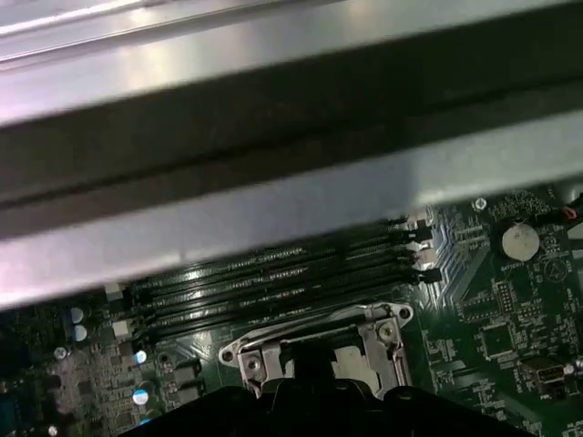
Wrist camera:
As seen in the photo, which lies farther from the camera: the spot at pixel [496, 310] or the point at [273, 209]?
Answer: the spot at pixel [496, 310]
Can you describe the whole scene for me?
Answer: A green circuit board with a metal-framed socket, a row of long dark slots and a round silver coin cell is seen from above. A wide metal bar or frame crosses the upper part of the view, and a dark shape, probably part of the gripper, covers the bottom edge.
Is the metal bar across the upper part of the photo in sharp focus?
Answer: No, the bar looks blurry and soft-edged.
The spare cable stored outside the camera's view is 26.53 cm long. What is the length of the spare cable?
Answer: 26.53 cm
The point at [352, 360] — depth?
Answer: roughly 18.2 cm
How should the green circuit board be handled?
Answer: Gently, by its edges
